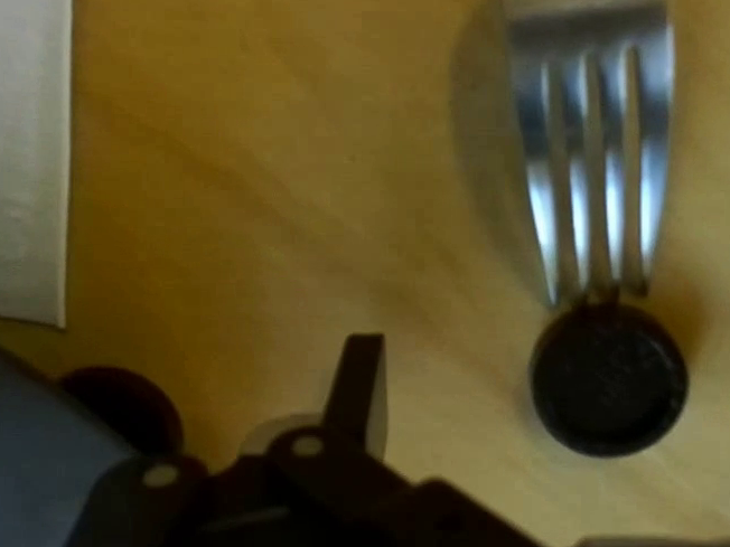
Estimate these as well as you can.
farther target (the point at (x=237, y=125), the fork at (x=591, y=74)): The point at (x=237, y=125).
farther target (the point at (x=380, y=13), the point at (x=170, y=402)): The point at (x=170, y=402).
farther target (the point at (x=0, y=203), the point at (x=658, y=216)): The point at (x=0, y=203).
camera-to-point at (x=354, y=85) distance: 152mm.
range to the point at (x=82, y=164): 164mm.
